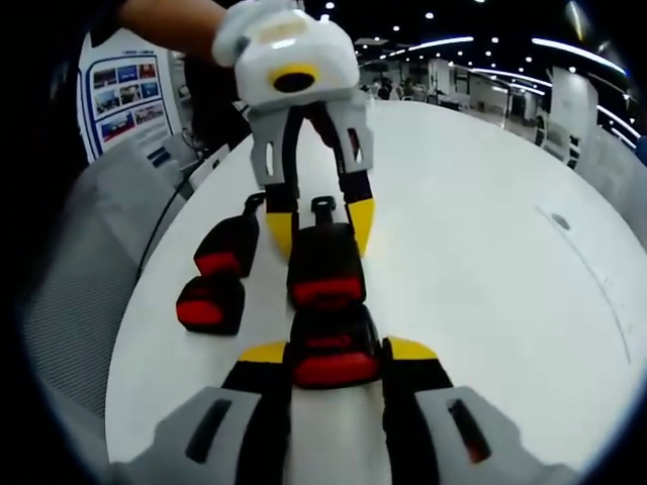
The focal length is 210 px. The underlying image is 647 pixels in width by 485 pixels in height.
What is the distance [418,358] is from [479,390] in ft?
0.22

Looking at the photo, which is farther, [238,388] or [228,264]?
[228,264]

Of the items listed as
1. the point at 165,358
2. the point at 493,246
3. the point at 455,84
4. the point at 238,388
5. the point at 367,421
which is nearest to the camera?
the point at 238,388

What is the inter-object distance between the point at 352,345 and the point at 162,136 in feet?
7.04

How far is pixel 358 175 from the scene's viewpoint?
0.500 feet

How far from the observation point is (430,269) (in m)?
0.16

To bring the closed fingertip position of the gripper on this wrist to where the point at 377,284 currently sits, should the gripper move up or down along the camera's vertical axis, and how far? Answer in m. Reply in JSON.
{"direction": "up", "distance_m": 0.034}

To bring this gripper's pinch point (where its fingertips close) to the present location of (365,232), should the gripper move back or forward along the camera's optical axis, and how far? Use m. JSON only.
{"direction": "forward", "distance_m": 0.042}

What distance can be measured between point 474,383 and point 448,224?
15.9 cm

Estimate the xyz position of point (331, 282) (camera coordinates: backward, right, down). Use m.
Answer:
(-0.126, 0.001, 0.021)

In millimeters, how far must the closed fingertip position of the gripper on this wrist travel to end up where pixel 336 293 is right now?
34

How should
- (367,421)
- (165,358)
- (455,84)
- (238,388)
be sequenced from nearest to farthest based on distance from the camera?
(238,388), (367,421), (165,358), (455,84)

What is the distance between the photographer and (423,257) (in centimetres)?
17.3

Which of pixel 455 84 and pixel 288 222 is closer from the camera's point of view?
pixel 288 222

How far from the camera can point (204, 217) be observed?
0.892ft

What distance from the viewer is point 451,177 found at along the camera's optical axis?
27.8 cm

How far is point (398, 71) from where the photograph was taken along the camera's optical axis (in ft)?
12.41

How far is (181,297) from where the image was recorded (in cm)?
12.8

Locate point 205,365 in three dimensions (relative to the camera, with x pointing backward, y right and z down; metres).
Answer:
(-0.119, -0.091, 0.086)

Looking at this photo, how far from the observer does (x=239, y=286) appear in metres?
0.15

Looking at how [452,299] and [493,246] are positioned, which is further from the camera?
[493,246]

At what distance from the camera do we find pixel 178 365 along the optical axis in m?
0.12

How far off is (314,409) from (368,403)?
3.1 centimetres

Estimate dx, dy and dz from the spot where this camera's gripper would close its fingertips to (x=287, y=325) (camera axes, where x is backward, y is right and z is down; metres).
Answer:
(-0.016, -0.034, -0.007)

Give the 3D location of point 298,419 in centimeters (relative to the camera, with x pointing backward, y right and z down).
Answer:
(-9.3, -1.8, 10.0)

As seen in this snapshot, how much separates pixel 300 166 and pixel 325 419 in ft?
1.19

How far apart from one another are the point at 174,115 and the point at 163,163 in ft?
2.14
